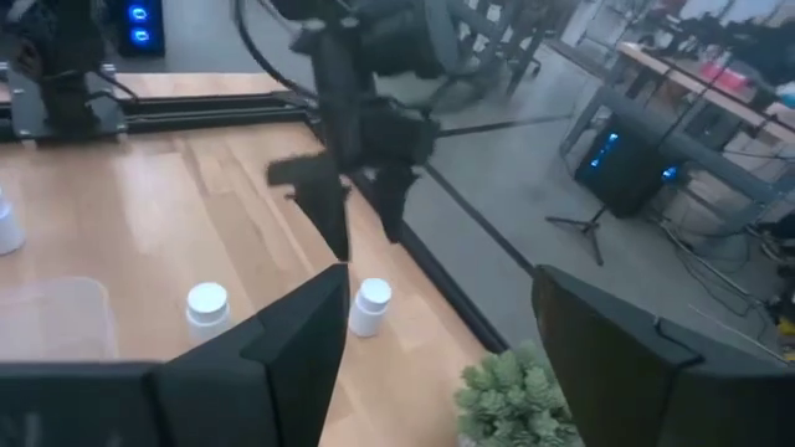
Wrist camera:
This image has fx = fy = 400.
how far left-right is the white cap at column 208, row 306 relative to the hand Left by 0.195 m.
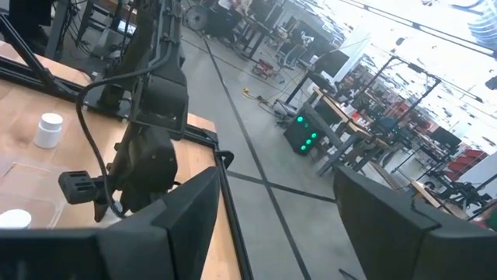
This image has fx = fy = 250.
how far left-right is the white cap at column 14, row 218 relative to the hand Left by 0.327 m.
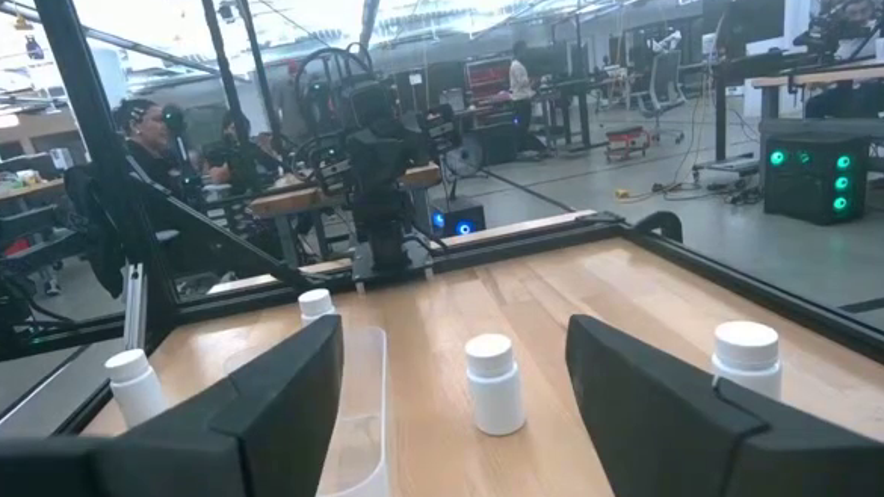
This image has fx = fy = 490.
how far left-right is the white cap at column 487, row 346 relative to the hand Right by 0.046 m.
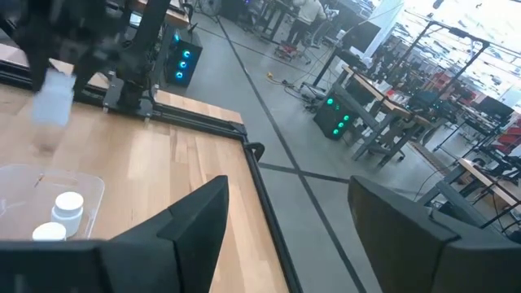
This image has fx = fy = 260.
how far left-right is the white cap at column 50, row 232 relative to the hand Left by 0.288 m.
